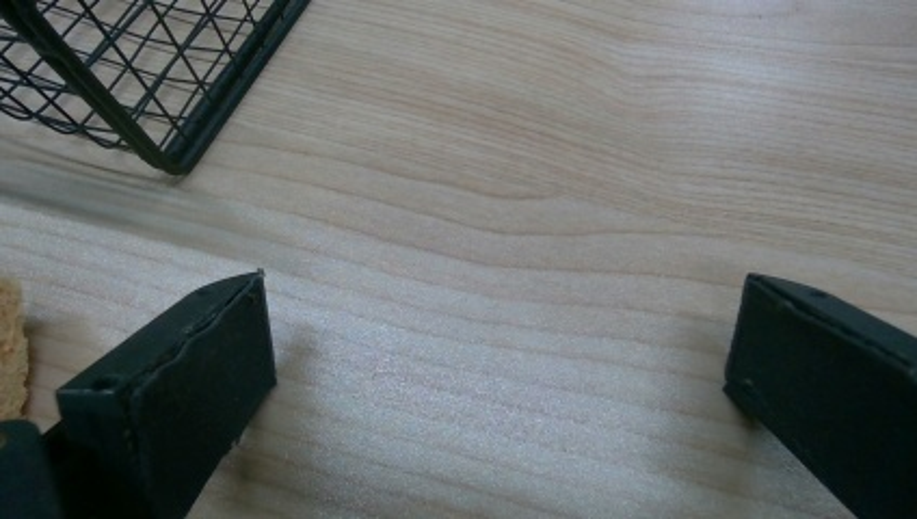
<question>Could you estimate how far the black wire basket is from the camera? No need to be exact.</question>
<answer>about 11 centimeters</answer>
